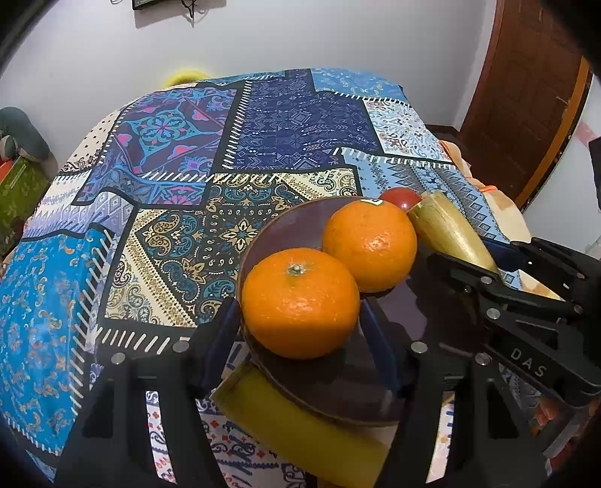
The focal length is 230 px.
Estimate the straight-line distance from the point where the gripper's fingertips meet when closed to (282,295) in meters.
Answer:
0.034

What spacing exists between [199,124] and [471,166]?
200.2 cm

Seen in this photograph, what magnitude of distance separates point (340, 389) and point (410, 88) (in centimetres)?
172.7

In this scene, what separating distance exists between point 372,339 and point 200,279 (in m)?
0.130

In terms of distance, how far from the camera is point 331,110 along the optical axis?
0.304 m

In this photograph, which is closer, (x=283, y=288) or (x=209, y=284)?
(x=283, y=288)

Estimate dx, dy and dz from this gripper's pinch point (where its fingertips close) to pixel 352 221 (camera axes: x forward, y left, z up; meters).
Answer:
(0.011, -0.032, 0.048)

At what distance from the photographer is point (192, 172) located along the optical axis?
233 mm

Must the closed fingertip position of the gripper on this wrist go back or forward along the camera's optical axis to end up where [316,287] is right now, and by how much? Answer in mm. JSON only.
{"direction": "back", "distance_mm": 31}

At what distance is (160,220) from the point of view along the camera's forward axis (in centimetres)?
19.1

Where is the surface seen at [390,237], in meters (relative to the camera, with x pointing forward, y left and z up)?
(0.134, -0.054, 0.003)

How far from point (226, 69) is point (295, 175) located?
39.40 inches

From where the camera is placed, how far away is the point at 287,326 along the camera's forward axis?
95mm

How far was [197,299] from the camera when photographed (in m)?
0.151

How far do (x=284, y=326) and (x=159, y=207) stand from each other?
0.184 metres

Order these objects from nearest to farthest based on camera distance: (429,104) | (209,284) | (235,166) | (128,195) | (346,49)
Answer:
(209,284), (128,195), (235,166), (346,49), (429,104)

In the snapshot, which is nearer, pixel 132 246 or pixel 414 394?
pixel 414 394

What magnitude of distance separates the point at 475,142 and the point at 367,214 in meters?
2.063

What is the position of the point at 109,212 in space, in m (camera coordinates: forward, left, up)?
(0.162, 0.183, 0.028)

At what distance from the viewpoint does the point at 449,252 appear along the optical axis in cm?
12.6

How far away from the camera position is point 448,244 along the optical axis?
0.125 meters

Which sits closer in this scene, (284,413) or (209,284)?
(284,413)

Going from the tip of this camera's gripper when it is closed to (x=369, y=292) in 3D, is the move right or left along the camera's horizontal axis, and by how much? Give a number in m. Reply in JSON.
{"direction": "right", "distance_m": 0.046}

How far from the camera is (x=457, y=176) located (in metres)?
0.259

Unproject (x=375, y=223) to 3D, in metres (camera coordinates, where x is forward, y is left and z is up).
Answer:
(0.137, -0.046, 0.011)

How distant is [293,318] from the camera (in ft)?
0.309

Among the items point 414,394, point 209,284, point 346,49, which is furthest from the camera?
point 346,49
